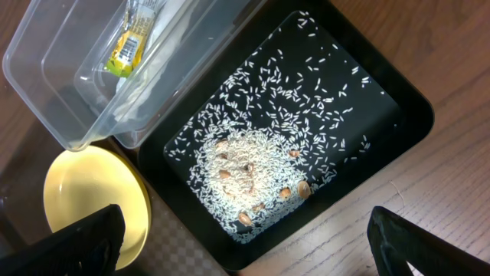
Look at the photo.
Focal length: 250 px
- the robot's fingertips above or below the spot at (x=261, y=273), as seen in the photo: above
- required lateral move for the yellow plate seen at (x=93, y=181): left
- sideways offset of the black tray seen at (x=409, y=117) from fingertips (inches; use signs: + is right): 6.5
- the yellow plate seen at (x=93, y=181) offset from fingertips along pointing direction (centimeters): 23.3
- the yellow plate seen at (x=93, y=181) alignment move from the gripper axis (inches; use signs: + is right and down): [-8.8, 5.5]
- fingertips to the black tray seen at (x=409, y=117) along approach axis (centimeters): 16.1
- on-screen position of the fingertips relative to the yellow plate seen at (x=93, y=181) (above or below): below
